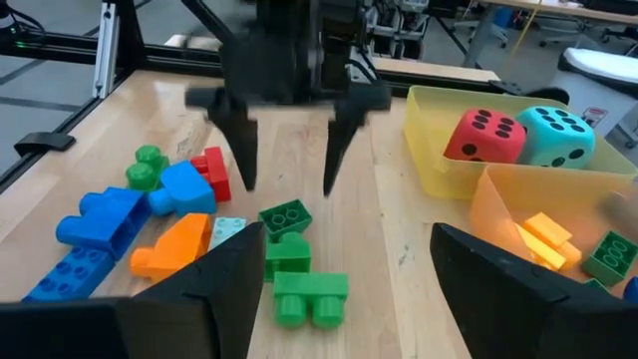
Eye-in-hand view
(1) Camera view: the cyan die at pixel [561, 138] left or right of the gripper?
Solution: right
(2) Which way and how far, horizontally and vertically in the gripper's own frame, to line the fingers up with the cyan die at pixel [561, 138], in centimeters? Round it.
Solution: 29 centimeters to the right / 3 centimeters down
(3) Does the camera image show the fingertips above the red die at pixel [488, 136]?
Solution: no
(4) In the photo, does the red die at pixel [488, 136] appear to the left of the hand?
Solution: no
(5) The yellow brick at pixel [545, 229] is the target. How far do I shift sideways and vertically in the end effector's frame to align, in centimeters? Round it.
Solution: 23 centimeters to the right / 11 centimeters down
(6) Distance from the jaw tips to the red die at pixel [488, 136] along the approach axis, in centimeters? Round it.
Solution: about 28 centimeters
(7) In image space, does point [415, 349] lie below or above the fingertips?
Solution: below
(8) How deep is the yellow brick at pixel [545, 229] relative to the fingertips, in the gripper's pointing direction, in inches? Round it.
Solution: about 8 inches
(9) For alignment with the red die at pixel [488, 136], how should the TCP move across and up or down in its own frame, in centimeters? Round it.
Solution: 19 centimeters to the right / 3 centimeters down
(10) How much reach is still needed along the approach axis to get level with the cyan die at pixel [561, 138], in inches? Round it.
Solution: about 12 inches
